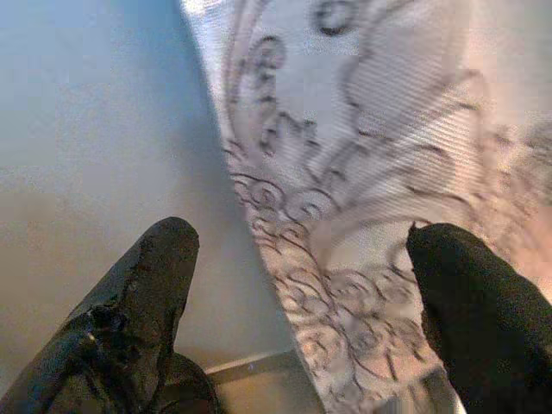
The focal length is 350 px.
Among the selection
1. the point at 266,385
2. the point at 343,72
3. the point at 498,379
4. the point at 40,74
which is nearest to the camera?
the point at 498,379

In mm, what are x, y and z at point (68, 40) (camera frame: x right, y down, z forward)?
(-142, -111, 239)

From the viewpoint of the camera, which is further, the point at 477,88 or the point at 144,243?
the point at 477,88

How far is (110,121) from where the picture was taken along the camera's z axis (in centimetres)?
28.7

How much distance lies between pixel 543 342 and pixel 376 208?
0.091 meters

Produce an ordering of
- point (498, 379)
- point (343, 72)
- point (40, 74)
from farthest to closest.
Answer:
point (40, 74) → point (343, 72) → point (498, 379)

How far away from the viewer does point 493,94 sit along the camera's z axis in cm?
12.6

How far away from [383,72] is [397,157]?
0.108 feet

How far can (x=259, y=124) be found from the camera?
0.461 ft

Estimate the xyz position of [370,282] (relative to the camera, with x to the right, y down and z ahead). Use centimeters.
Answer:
(4.6, 3.9, 16.9)

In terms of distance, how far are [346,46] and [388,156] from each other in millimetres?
43

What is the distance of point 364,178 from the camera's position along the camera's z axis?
14.0 cm

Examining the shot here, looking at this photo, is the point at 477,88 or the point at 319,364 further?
the point at 319,364

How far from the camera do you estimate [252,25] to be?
0.123 m

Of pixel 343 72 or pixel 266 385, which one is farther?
pixel 266 385

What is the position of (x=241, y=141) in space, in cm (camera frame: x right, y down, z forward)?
(-1.4, -2.6, 14.8)

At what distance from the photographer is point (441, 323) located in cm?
8.4

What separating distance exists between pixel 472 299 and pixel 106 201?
13.61 inches

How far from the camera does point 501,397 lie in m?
0.065

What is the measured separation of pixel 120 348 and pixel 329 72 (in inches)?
4.10

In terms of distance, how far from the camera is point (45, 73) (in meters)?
0.251

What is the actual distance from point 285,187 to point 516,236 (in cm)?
12.4

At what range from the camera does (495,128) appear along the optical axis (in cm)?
13.5
